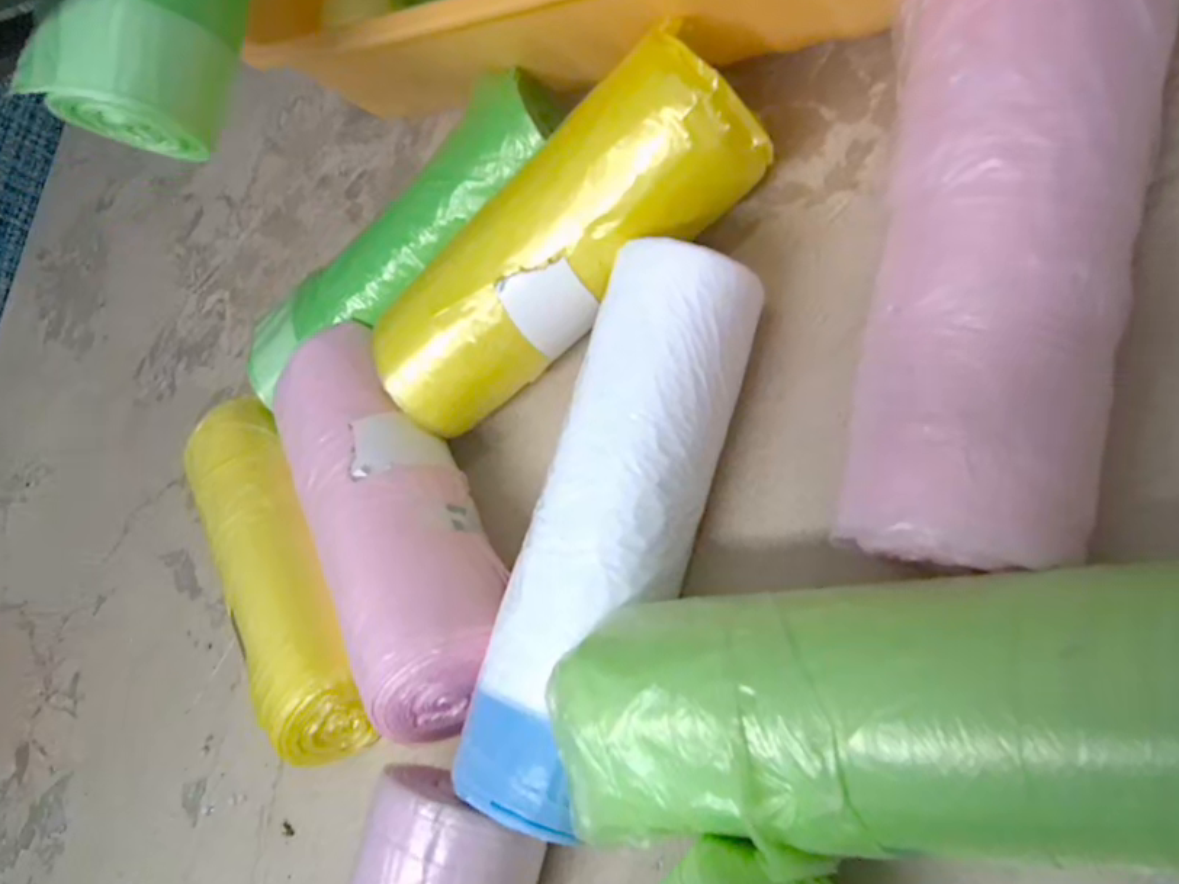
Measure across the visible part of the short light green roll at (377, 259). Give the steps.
True span ≈ 14.9 cm
Opposite edges: (257, 393), (538, 83)
Apparent span = √((538 − 257)² + (393 − 83)²) = 418 px
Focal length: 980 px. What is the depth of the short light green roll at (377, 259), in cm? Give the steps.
Distance from the camera = focal length × true span / apparent span = 980 × 14.9 / 418 = 34.9 cm
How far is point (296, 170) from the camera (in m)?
0.477
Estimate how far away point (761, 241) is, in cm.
29.2
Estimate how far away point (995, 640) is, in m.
0.180
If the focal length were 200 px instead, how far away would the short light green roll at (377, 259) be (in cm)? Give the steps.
Distance from the camera = focal length × true span / apparent span = 200 × 14.9 / 418 = 7.1 cm
